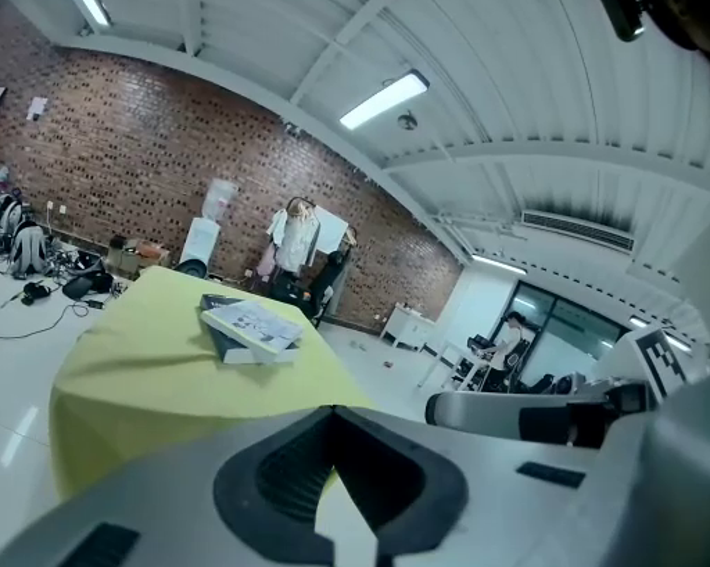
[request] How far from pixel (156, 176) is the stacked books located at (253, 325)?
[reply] 2.780m
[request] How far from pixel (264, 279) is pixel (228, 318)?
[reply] 2.568m
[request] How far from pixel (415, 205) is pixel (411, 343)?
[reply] 2.761m
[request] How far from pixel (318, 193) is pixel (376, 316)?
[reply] 2.538m
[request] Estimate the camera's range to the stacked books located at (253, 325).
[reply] 0.434m
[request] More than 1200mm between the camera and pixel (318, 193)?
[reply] yep
